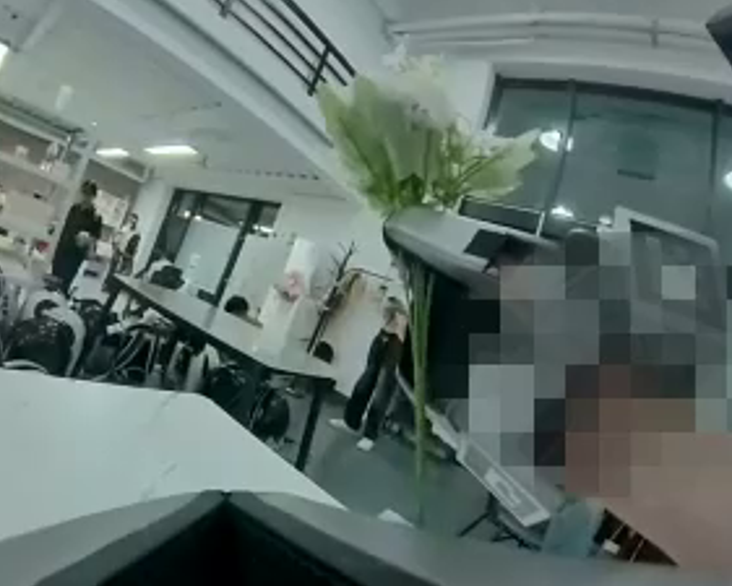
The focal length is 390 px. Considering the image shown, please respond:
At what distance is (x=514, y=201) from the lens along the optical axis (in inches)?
174.45

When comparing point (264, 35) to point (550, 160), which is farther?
point (550, 160)

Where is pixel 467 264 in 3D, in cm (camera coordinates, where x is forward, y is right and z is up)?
(21.8, 5.4, 1.5)

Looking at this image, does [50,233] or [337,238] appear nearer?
[50,233]

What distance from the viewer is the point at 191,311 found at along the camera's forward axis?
5.187 feet

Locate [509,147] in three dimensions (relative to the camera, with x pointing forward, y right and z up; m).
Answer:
(0.274, 0.101, 0.097)

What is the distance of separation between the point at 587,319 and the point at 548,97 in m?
5.31

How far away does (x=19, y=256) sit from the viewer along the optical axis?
2.26m

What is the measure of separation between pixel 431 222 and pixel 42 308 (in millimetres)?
2494

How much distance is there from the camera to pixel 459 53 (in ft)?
15.30

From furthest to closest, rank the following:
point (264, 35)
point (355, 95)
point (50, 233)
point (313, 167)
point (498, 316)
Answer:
point (313, 167), point (264, 35), point (50, 233), point (355, 95), point (498, 316)

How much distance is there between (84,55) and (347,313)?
3827 mm

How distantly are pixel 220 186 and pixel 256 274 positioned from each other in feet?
4.81

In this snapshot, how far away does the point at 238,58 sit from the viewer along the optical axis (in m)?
2.73

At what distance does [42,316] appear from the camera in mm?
1469

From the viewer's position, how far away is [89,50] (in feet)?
8.44

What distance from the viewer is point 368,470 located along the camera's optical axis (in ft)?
9.75

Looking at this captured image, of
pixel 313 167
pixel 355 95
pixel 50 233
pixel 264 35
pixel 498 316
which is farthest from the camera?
pixel 313 167

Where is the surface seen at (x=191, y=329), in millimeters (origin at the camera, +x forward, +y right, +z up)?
(1339, -630, -136)

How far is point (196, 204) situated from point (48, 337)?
4223 mm

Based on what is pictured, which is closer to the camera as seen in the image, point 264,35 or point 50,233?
point 50,233

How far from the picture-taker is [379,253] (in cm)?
455.6

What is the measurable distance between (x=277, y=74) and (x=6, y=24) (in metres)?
2.59
